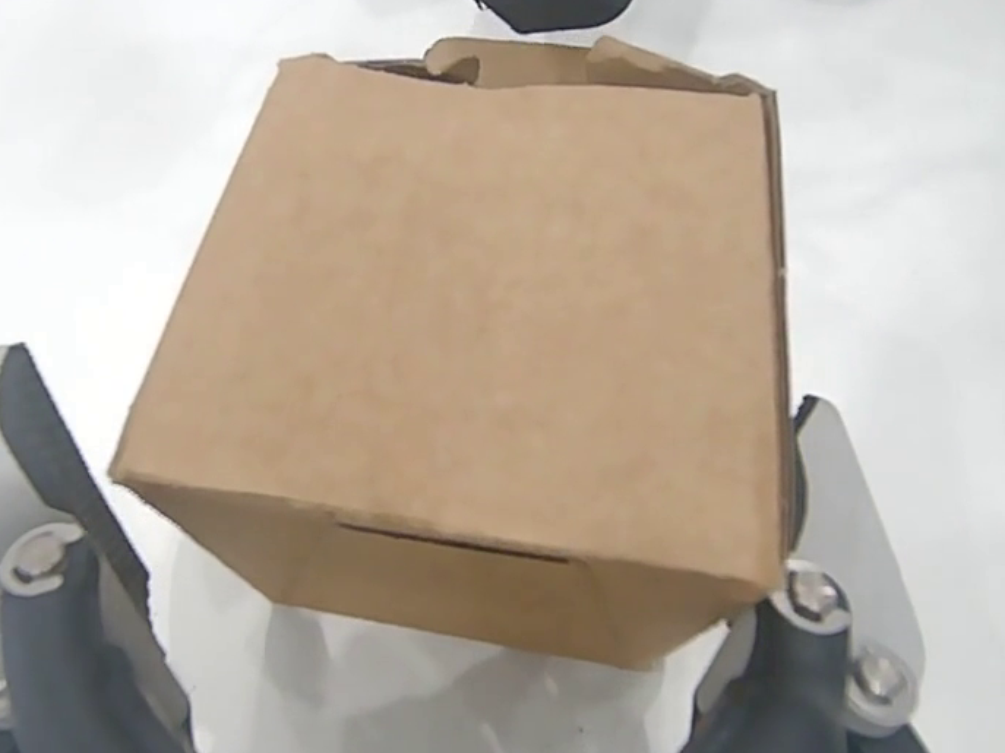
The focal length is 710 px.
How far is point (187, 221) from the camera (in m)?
0.21
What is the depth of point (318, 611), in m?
0.15
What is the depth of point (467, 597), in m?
0.11
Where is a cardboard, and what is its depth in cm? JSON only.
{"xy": [470, 363], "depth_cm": 8.5}
